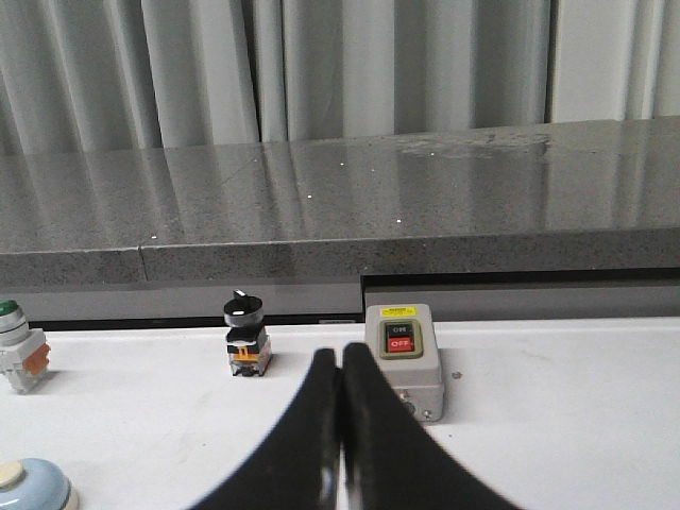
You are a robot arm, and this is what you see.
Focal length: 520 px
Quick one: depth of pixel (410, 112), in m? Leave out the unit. 1.145
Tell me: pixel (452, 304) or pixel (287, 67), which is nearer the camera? pixel (452, 304)
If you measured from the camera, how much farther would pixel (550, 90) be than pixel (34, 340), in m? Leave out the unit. 0.591
